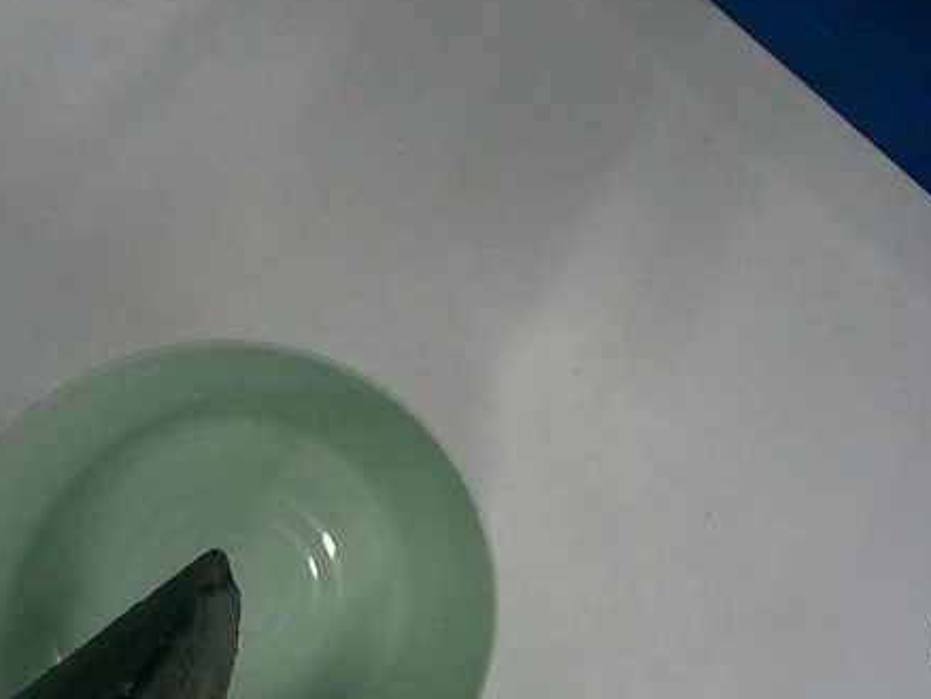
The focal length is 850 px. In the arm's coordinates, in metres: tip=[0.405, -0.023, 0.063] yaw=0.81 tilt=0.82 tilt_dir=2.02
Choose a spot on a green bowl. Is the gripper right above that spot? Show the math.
Green bowl: pixel (300, 600)
Where the gripper would land: (363, 586)
Gap right in the picture ≈ -0.016 m
Gap up in the picture ≈ -0.005 m
Picture right, in the arm's axes = (cos(yaw), sin(yaw)) = (cos(0.81), sin(0.81)) = (0.689, 0.724)
Picture up, in the arm's axes = (-sin(yaw), cos(yaw)) = (-0.724, 0.689)
Move = gap right × picture right + gap up × picture up = -0.016 × (0.689, 0.724) + (-0.005) × (-0.724, 0.689) = (-0.007, -0.015) m
Goal = tip + move = (0.405, -0.023) + (-0.007, -0.015) = (0.398, -0.038) m
Distance to move = √((-0.007)² + (-0.015)²) = 0.017 m
Lined up (within 0.02 m)? 0.017 < 0.02, so yes
